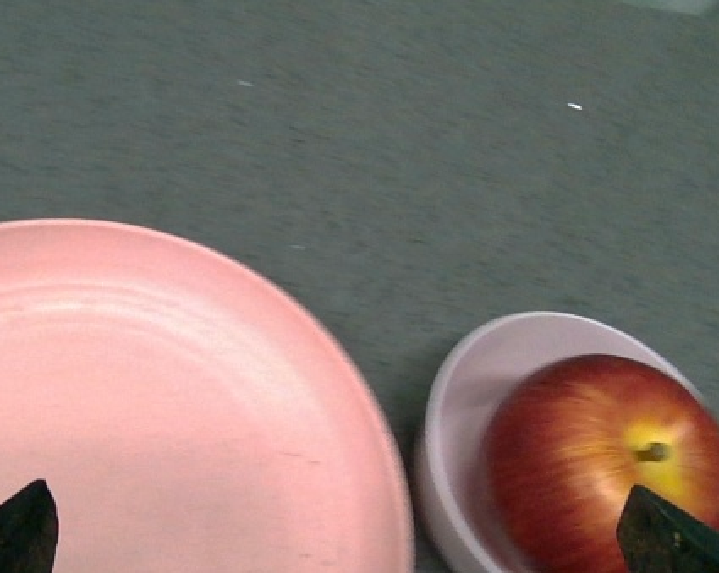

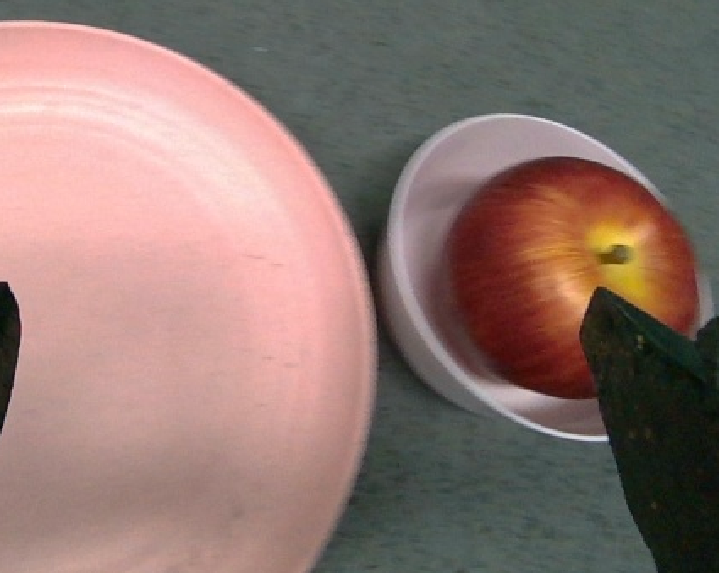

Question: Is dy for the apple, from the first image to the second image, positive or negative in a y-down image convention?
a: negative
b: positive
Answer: a

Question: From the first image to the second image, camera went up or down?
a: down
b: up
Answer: a

